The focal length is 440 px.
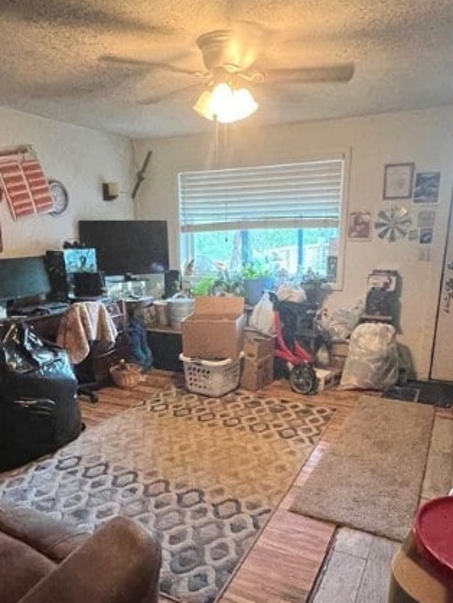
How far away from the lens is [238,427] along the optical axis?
9.90ft

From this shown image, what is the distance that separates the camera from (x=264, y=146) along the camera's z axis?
4.39 metres

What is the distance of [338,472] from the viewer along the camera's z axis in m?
2.41

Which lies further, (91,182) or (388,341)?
(91,182)

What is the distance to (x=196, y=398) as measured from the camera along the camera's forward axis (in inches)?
140

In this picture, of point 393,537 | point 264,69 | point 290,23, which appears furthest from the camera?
point 264,69

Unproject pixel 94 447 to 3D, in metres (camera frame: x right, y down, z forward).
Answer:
(-0.86, 0.96, 2.71)

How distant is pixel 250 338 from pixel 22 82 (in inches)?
96.5

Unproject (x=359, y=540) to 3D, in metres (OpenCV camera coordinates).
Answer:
(0.61, 1.10, 1.86)

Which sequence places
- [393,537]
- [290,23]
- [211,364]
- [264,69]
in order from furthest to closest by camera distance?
[211,364] > [264,69] > [290,23] > [393,537]

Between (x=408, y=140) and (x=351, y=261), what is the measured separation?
1075mm

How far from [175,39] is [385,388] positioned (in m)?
2.97

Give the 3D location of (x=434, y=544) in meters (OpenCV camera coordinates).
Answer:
(0.33, 0.39, 0.65)

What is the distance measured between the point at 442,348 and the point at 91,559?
12.3ft

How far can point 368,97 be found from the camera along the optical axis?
3.50m

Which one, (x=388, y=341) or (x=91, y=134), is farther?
(x=91, y=134)

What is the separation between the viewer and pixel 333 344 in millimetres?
4077

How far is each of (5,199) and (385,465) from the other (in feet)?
11.5

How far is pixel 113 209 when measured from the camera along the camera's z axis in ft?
15.8

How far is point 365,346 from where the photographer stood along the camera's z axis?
3749mm

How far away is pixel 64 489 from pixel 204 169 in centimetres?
345

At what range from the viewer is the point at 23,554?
3.83ft

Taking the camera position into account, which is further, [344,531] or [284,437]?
[284,437]
